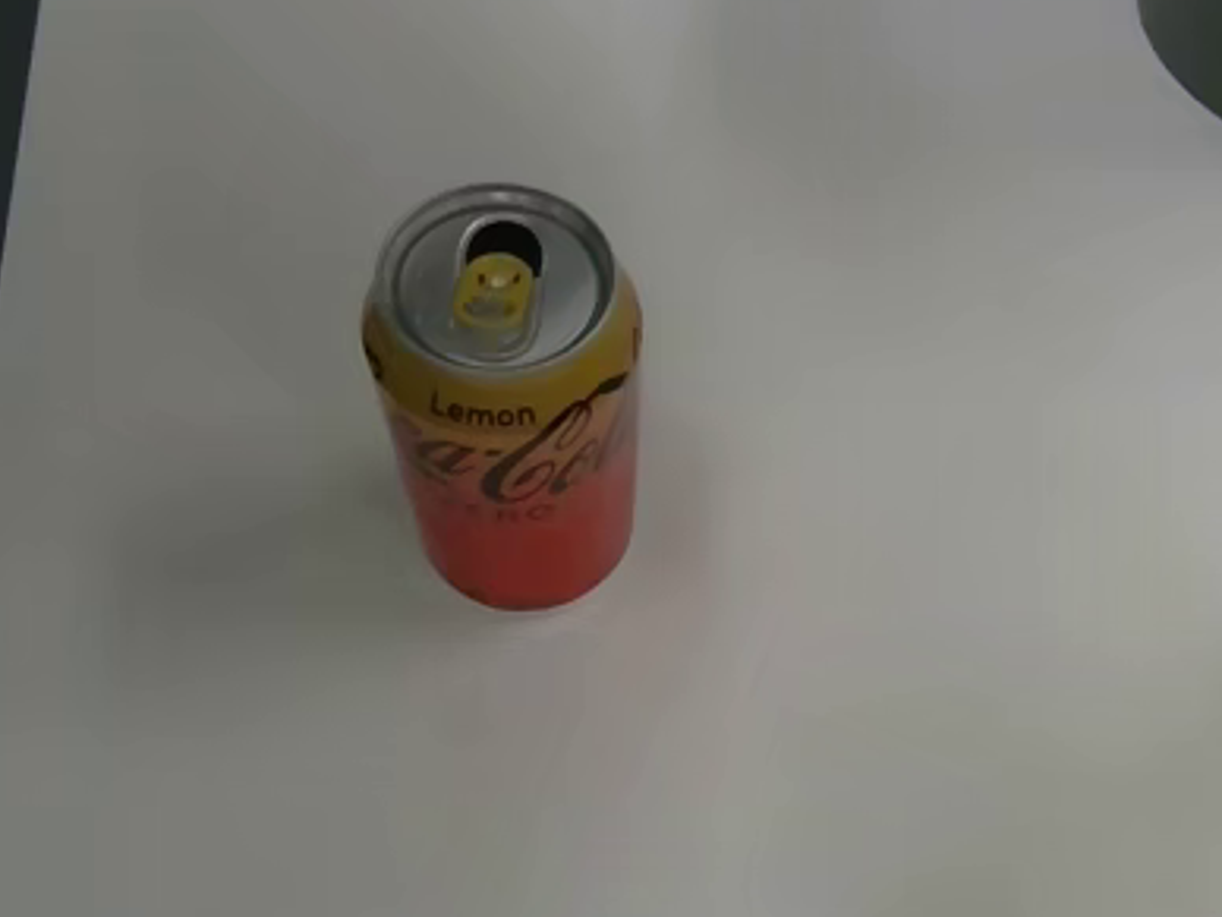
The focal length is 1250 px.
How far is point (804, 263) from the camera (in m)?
0.442
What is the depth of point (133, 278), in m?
0.408
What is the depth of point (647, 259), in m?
0.434
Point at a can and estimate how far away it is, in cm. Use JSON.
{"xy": [508, 401], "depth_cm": 27.4}
